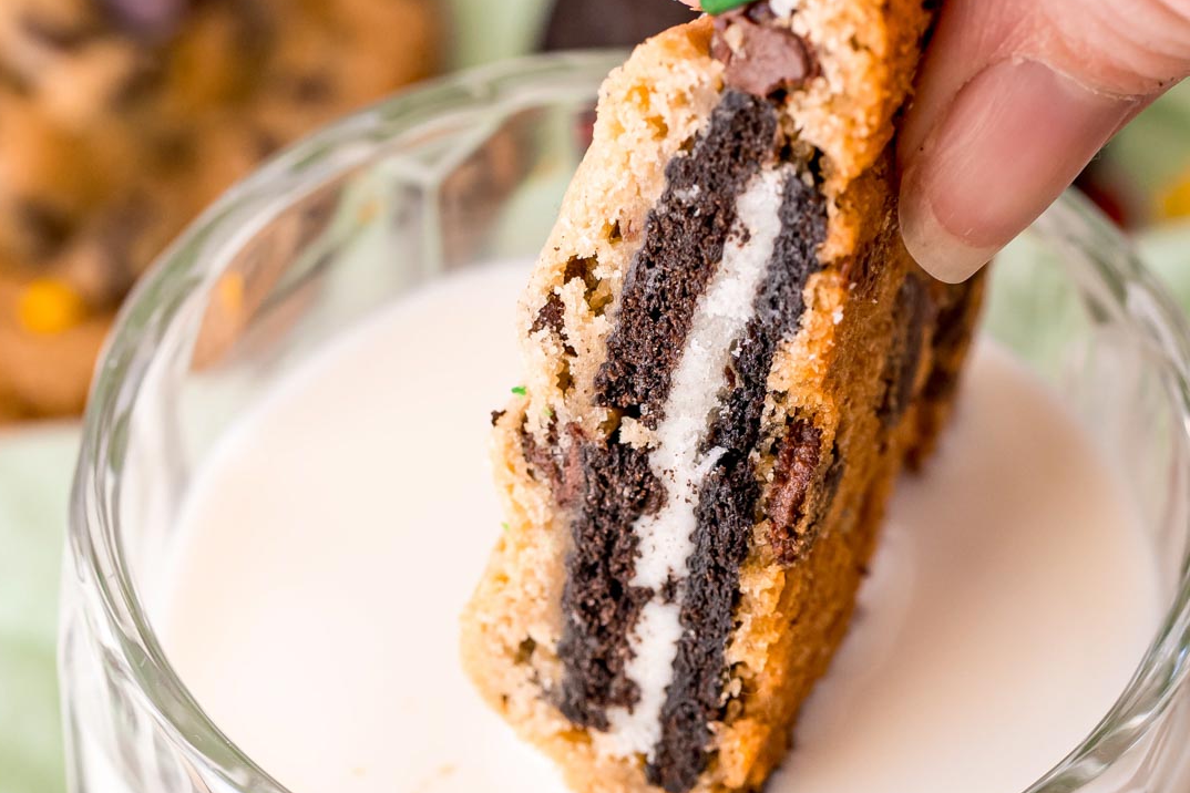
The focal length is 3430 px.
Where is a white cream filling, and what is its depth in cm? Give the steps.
Pixel: (688, 455)
Opposite edges: (621, 754), (756, 176)
Apparent size = √((756 - 621)² + (754 - 176)²) = 594 px
Physical size ≈ 4.1 cm
Depth = focal length · physical size / apparent size = 3430 · 4.1 / 594 = 23.7 cm
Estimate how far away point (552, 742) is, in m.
0.26
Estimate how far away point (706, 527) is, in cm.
24.1
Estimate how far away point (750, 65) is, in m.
0.22
